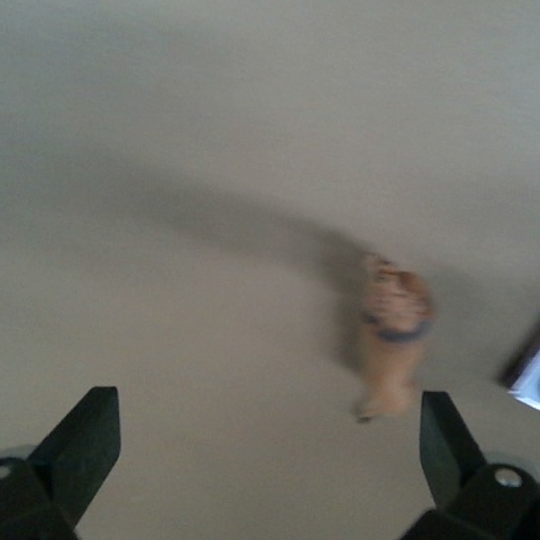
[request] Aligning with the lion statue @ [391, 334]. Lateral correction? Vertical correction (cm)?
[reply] For the TCP to aim directly at the lion statue @ [391, 334], the required in-plane correction is 5.0 centimeters right and 0.9 centimeters up.
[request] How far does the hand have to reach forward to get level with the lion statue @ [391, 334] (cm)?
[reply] Along the tool axis, the lion statue @ [391, 334] sits beyond the tool tip by 6.7 centimeters.
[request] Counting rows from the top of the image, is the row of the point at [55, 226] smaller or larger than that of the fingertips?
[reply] The row number is smaller for the point at [55, 226].
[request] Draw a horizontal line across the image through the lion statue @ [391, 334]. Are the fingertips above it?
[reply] No.
